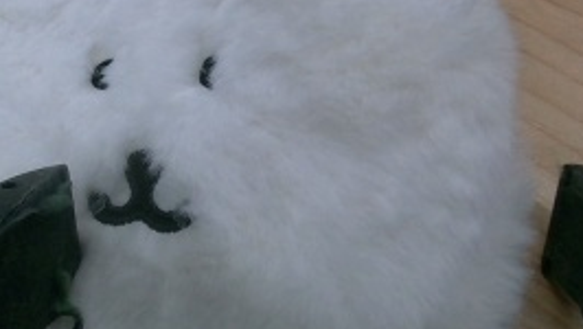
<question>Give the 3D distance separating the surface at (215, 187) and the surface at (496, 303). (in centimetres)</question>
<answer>about 5.2 cm</answer>
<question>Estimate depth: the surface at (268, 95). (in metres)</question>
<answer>about 0.089 m</answer>
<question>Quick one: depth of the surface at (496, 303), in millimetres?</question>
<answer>about 82 mm</answer>
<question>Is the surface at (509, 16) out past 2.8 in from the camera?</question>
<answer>yes</answer>
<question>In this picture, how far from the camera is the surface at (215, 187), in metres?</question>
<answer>about 0.083 m</answer>
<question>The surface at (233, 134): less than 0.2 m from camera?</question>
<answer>yes</answer>
